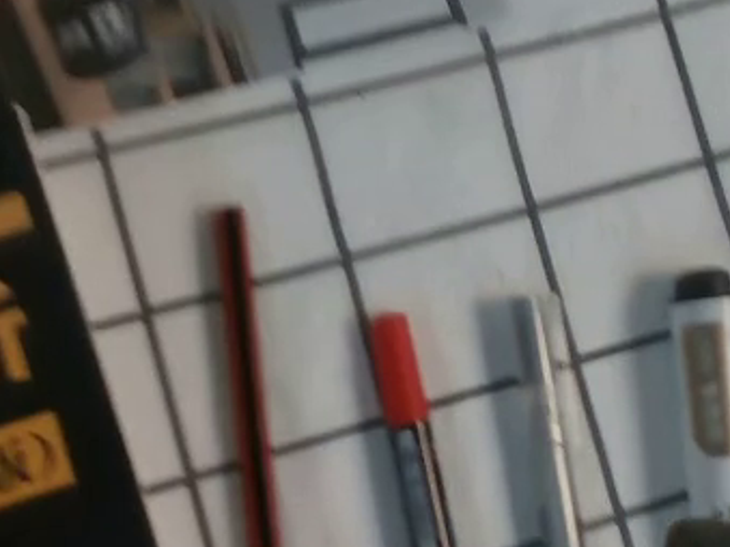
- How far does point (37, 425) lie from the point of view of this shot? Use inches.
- 10.2 in
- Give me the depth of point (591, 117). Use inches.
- 13.2 in
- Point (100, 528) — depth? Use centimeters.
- 25.7 cm
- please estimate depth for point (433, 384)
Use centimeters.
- 31.2 cm
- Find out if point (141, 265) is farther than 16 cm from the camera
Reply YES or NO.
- YES
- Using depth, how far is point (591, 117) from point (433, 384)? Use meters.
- 0.080 m
